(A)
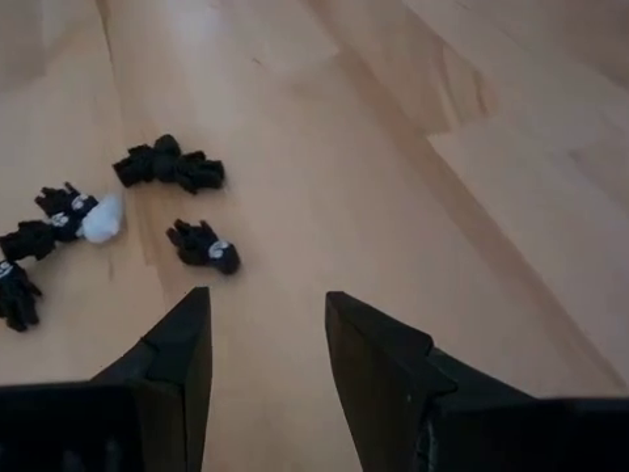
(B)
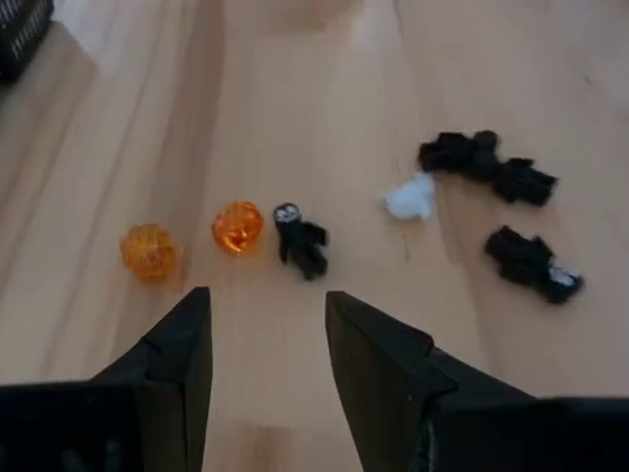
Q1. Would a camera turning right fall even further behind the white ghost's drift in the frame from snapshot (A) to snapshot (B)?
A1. no

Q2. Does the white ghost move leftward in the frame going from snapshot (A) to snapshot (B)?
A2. no

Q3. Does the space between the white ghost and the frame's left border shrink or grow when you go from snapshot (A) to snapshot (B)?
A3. grow

